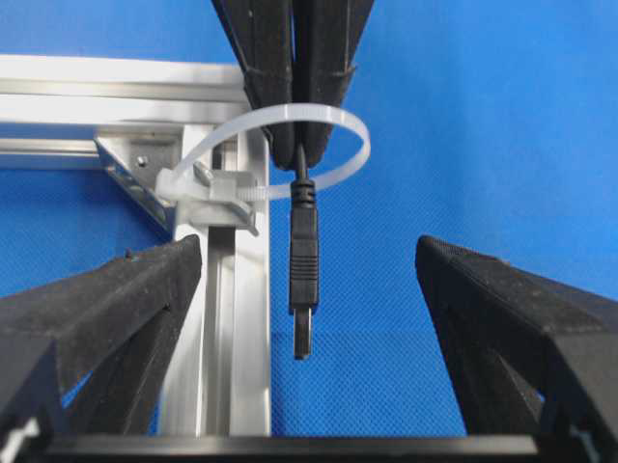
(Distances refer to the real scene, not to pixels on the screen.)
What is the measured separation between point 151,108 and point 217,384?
9.8 centimetres

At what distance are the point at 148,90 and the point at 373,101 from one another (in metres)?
0.097

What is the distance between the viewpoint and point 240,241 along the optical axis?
0.198 meters

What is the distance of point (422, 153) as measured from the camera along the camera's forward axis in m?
0.253

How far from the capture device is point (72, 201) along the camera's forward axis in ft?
0.738

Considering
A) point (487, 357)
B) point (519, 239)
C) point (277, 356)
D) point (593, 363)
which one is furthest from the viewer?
point (519, 239)

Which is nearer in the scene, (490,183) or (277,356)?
(277,356)

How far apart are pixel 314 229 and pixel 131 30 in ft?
0.518

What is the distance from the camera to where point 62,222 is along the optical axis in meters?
0.220

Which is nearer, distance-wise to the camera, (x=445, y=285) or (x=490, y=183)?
(x=445, y=285)

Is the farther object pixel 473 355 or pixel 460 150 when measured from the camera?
pixel 460 150

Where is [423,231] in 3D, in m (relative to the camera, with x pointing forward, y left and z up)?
(0.234, -0.048, -0.002)

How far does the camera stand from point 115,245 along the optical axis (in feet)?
0.714

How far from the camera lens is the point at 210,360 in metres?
0.182

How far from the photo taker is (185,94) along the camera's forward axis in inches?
8.78

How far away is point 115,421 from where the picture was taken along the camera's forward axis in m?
0.112

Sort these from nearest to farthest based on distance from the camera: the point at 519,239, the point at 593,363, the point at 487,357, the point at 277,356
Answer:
the point at 593,363
the point at 487,357
the point at 277,356
the point at 519,239

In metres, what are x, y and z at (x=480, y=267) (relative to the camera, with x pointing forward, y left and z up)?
(0.120, -0.035, -0.008)

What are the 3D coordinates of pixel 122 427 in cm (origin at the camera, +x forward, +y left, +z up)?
(11.1, 3.2, -3.6)

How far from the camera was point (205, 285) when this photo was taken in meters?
0.189

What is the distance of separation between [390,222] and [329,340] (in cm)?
5.4

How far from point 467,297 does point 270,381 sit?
3.89 inches

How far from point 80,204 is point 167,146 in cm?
4.1
